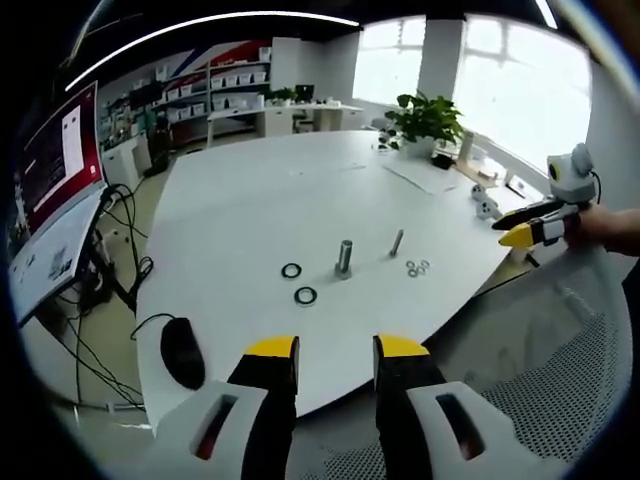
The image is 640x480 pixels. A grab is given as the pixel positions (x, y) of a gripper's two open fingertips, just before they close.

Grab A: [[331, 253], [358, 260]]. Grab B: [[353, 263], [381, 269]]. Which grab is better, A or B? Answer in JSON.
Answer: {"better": "A", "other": "misses"}

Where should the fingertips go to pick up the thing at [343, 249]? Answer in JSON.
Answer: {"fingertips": [[325, 256], [364, 258]]}

